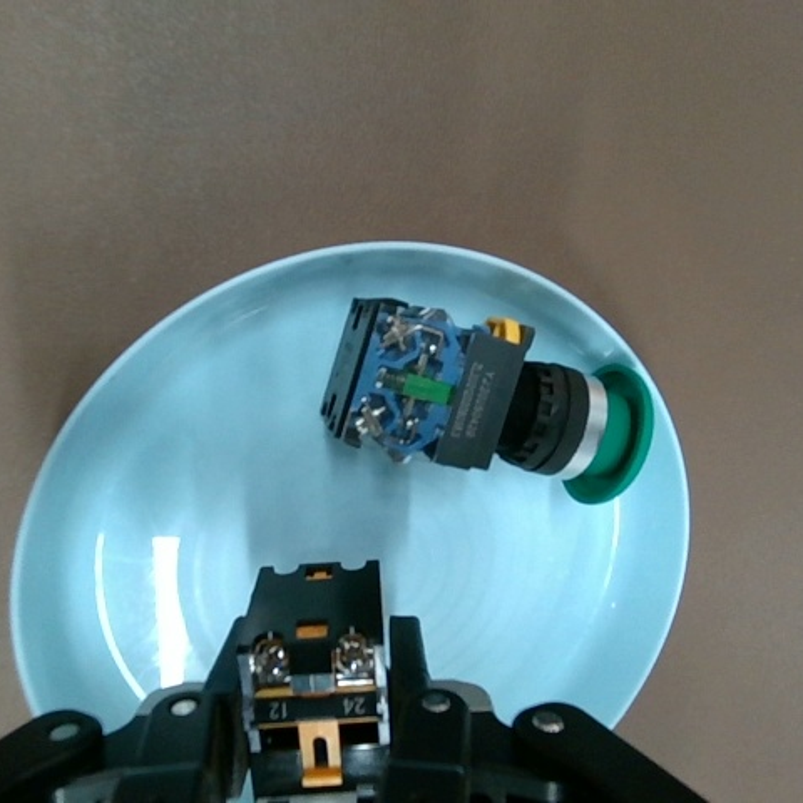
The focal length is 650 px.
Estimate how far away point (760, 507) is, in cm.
22.2
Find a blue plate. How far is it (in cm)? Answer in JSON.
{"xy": [198, 472], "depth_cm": 17.2}
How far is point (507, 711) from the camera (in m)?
0.217
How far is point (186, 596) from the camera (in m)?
0.180
